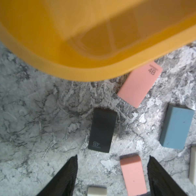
Let me know the depth of the spot at pixel (62, 38). Give it in cm.
10.7 centimetres
Please tell me the depth of the black eraser at (102, 130) as seen from the camera. Give it in cm.
11.7 centimetres
I want to know how far the spot at pixel (3, 87) is from the camera. Give it in cm.
12.8 centimetres
How far is the black eraser at (102, 130) from the pink eraser at (133, 175) in cm?
6.4 centimetres
Can you tell how far the pink eraser at (133, 175) is from the camera in cm?
12.3 centimetres
Less than 6 centimetres from the camera: is that where the spot at pixel (98, 151) is? True or false?
False
